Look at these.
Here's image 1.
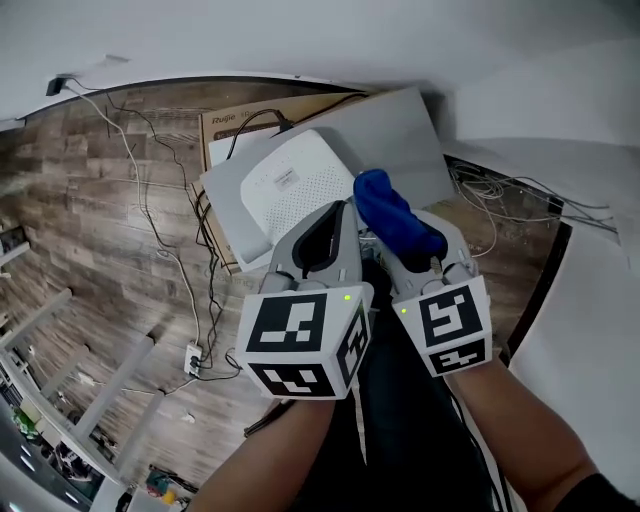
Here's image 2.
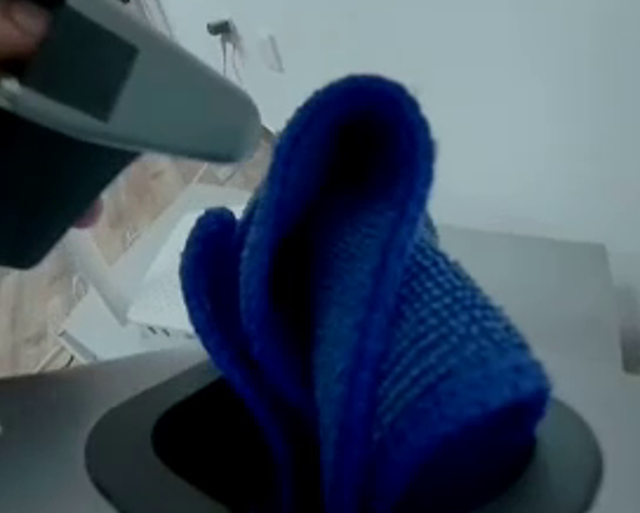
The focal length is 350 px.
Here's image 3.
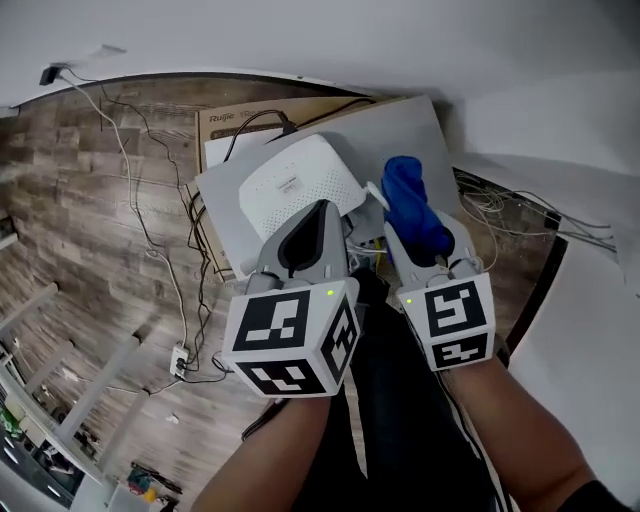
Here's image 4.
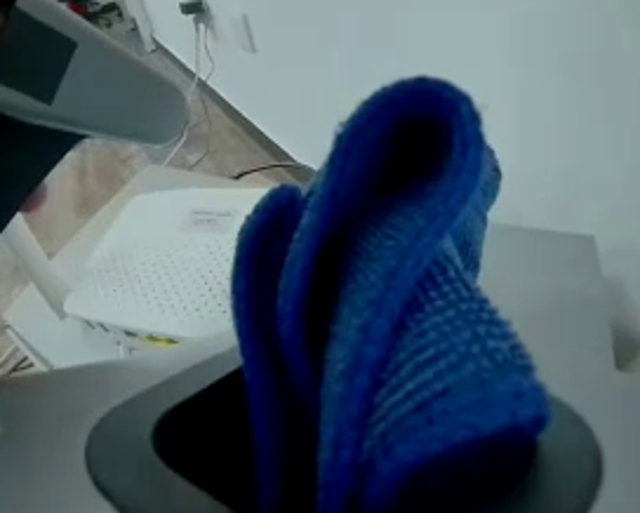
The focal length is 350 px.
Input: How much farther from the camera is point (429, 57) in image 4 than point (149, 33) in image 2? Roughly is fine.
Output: 9 inches
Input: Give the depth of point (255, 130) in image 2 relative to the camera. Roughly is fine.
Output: 4 inches
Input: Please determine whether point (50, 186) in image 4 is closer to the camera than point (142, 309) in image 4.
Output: no
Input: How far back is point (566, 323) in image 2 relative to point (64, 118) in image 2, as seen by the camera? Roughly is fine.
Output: 6 inches
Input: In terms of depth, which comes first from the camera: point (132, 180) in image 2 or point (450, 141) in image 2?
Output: point (450, 141) in image 2
